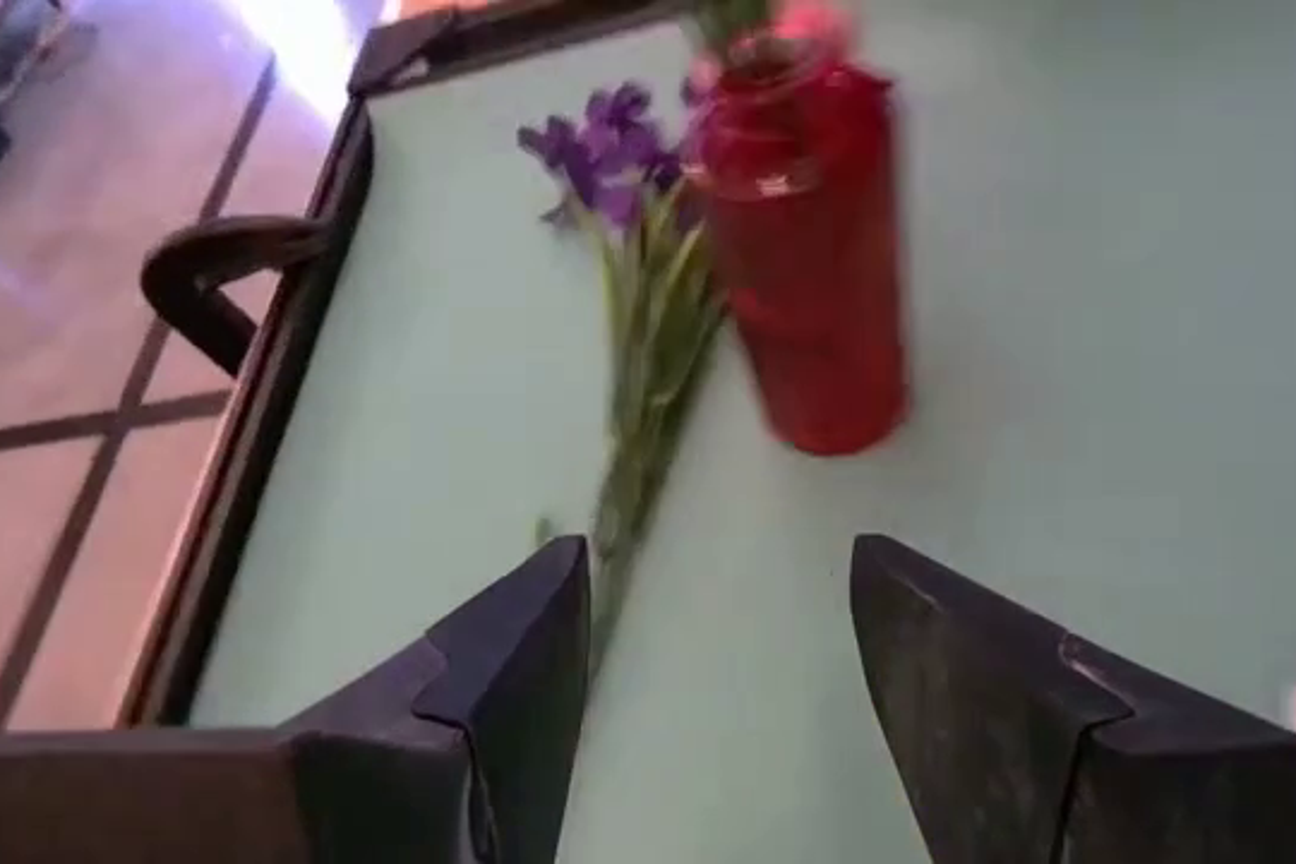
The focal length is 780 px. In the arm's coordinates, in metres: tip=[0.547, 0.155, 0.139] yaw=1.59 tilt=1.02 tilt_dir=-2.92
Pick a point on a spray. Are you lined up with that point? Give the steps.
Spray: at (630, 289)
Going straight down, the gripper lands at: (836, 781)
Gap right in the image ≈ -0.052 m
Gap up in the image ≈ 0.179 m
Image right, in the arm's axes = (cos(yaw), sin(yaw)) = (cos(1.59), sin(1.59)) = (-0.019, 1.000)
Image up, in the arm's axes = (-sin(yaw), cos(yaw)) = (-1.000, -0.019)
Move = gap right · image right + gap up · image up = -0.052 · (-0.019, 1.000) + 0.179 · (-1.000, -0.019) = (-0.178, -0.055) m
Goal = tip + move = (0.547, 0.155) + (-0.178, -0.055) = (0.369, 0.100) m
Length of the move = √((-0.178)² + (-0.055)²) = 0.186 m
Lined up (within 0.02 m)? 0.186 ≥ 0.02, so no
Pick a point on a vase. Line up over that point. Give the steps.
Vase: at (822, 267)
Going straight down, the gripper lands at: (836, 781)
Gap right in the image ≈ 0.022 m
Gap up in the image ≈ 0.100 m
Image right, in the arm's axes = (cos(yaw), sin(yaw)) = (cos(1.59), sin(1.59)) = (-0.019, 1.000)
Image up, in the arm's axes = (-sin(yaw), cos(yaw)) = (-1.000, -0.019)
Move = gap right · image right + gap up · image up = 0.022 · (-0.019, 1.000) + 0.100 · (-1.000, -0.019) = (-0.100, 0.020) m
Goal = tip + move = (0.547, 0.155) + (-0.100, 0.020) = (0.447, 0.175) m
Length of the move = √((-0.100)² + 0.020²) = 0.102 m
Lined up before the move (within 0.02 m)? 0.102 ≥ 0.02, so no
